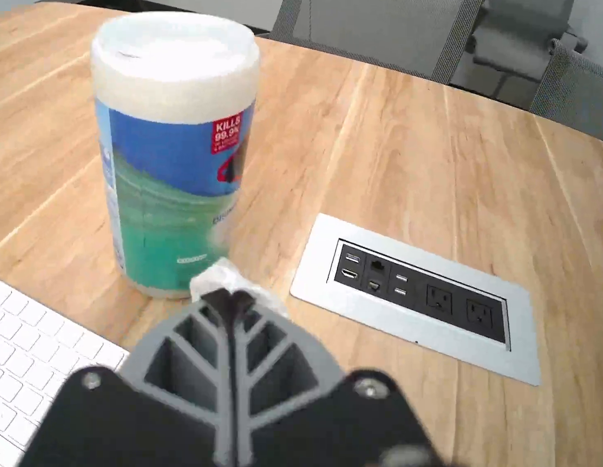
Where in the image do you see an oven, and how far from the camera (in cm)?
Not visible
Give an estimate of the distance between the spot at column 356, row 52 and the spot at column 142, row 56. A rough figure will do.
87 centimeters
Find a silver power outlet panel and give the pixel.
column 418, row 296
